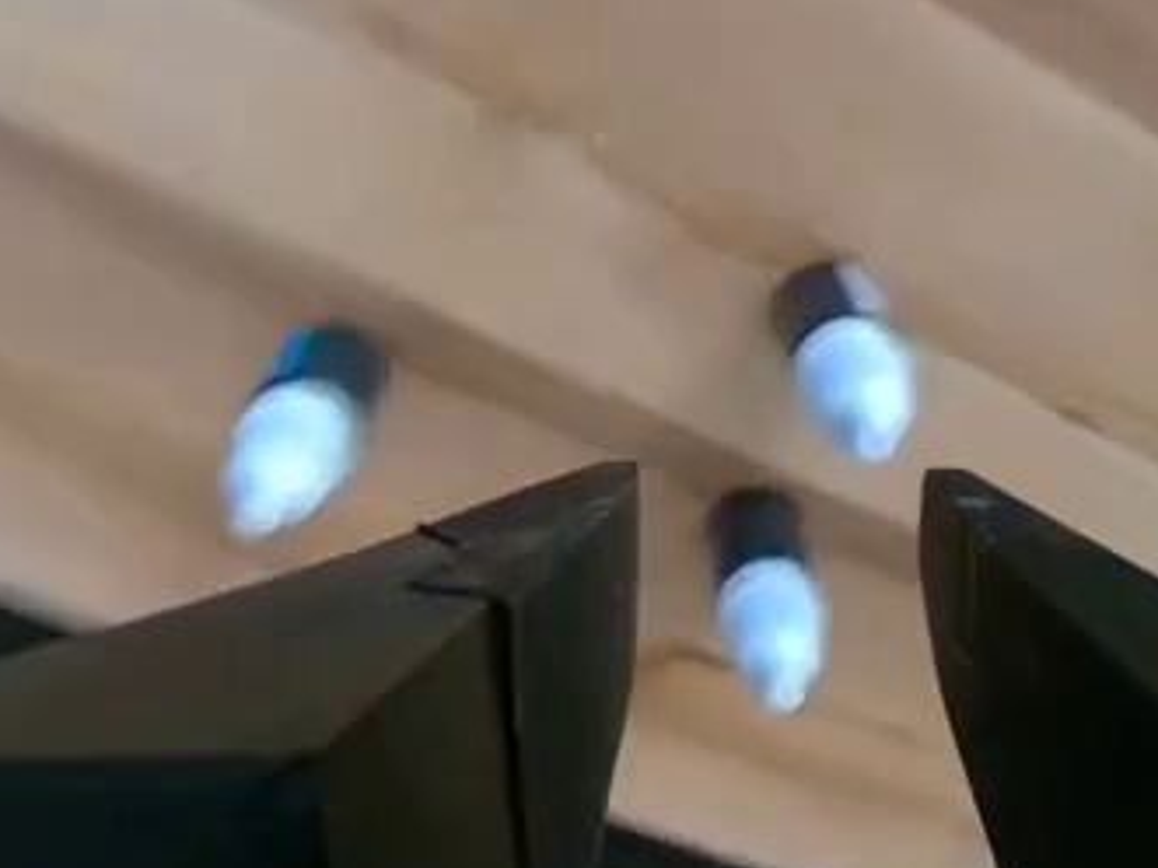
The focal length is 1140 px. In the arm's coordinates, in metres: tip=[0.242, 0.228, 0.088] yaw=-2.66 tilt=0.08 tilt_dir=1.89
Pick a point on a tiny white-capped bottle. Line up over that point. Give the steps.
Tiny white-capped bottle: at (302, 425)
Going straight down, the gripper lands at: (757, 196)
Error right in the picture ~ -0.071 m
Error up in the picture ~ -0.025 m
Picture right, in the arm's axes = (cos(yaw), sin(yaw)) = (cos(-2.66), sin(-2.66)) = (-0.886, -0.463)
Picture up, in the arm's axes = (-sin(yaw), cos(yaw)) = (0.463, -0.886)
Move = error right * picture right + error up * picture up = -0.071 * (-0.886, -0.463) + (-0.025) * (0.463, -0.886) = (0.051, 0.055) m
Target = tip + move = (0.242, 0.228) + (0.051, 0.055) = (0.293, 0.283) m
Distance to move = sqrt(0.051**2 + 0.055**2) = 0.075 m
Lined up already (within 0.02 m)? 0.075 >= 0.02, so no
